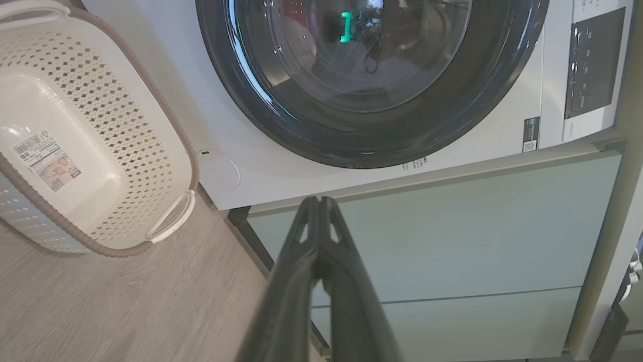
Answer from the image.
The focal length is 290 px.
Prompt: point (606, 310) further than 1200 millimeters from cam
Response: Nope.

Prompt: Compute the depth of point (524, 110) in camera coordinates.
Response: The depth is 444 millimeters.

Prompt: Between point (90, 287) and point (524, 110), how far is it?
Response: I'd say 733 millimeters.

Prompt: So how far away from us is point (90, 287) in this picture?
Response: 438 millimeters from the camera.

